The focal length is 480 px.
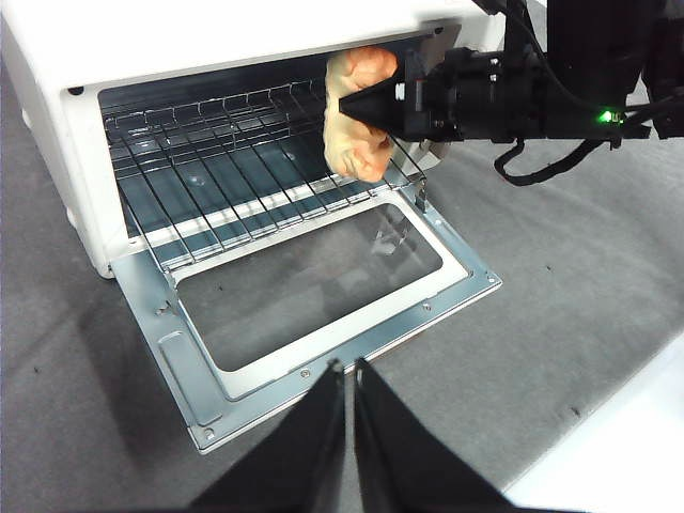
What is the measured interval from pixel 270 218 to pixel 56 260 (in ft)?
0.585

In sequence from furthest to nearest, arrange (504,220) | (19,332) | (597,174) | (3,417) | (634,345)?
(597,174)
(504,220)
(634,345)
(19,332)
(3,417)

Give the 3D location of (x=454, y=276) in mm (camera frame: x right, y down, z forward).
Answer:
(94, 17, 437)

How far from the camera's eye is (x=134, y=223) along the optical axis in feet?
1.292

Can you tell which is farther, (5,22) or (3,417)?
(3,417)

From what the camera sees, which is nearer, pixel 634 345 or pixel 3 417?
pixel 3 417

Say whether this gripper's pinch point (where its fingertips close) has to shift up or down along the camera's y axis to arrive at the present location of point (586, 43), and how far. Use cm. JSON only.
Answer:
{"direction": "up", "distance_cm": 14.7}

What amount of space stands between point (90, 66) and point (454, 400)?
1.143 feet

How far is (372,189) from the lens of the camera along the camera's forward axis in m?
0.501

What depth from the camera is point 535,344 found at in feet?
1.513

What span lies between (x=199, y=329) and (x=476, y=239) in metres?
0.300

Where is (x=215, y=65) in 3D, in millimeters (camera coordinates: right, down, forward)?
(-77, -110, 279)

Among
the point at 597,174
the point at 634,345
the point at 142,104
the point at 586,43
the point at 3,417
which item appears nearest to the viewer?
the point at 586,43

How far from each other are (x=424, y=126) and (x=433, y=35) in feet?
0.273

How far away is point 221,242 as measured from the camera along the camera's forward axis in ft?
1.347

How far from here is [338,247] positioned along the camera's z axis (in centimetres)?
47.5

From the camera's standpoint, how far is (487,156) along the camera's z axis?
61.6cm

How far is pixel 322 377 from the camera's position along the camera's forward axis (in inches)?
4.24

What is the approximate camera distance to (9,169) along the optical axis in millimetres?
444

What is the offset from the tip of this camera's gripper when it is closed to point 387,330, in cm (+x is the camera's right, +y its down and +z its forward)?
(2.9, 2.9, 26.2)

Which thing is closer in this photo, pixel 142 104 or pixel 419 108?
pixel 419 108

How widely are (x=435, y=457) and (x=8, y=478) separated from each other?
0.342 meters

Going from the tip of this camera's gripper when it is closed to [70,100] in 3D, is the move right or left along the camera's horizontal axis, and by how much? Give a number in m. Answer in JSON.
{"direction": "left", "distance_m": 0.141}

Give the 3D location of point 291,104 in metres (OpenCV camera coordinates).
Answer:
(-0.064, -0.167, 0.529)

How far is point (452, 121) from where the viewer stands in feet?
1.108

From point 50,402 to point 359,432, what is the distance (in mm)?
322

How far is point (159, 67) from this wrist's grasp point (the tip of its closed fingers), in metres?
0.215
